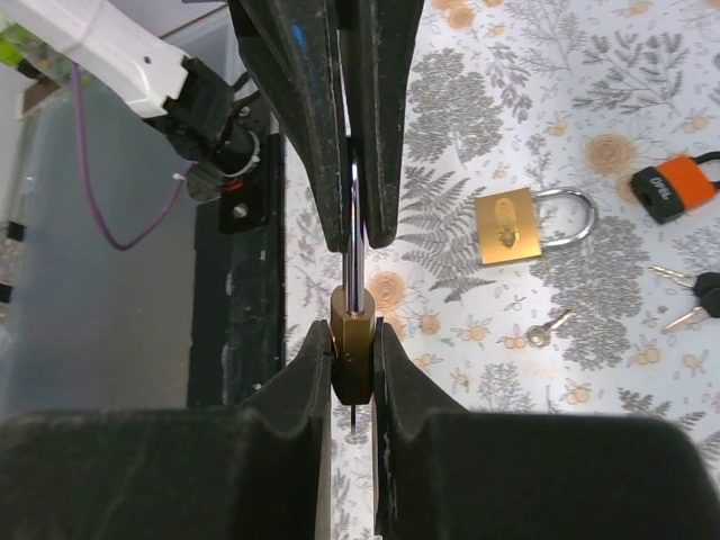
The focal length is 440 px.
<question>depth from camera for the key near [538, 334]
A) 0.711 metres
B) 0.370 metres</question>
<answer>B</answer>
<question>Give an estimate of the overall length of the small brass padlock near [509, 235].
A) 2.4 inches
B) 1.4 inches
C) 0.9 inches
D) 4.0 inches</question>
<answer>D</answer>
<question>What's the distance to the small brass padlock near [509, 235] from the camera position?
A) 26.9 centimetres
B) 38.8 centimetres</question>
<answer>B</answer>
